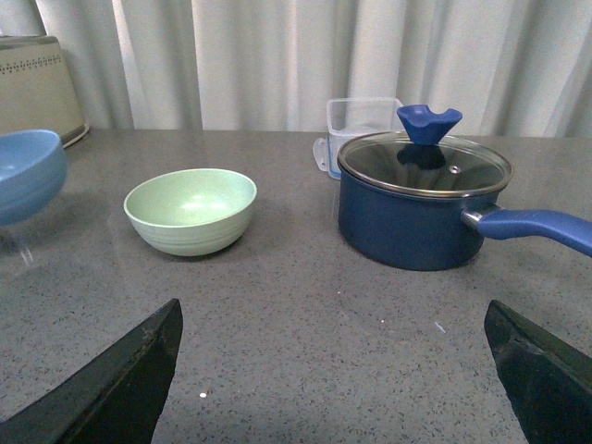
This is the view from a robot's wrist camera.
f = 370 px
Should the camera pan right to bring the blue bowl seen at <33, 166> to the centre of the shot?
no
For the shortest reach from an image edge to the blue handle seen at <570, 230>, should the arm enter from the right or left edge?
right
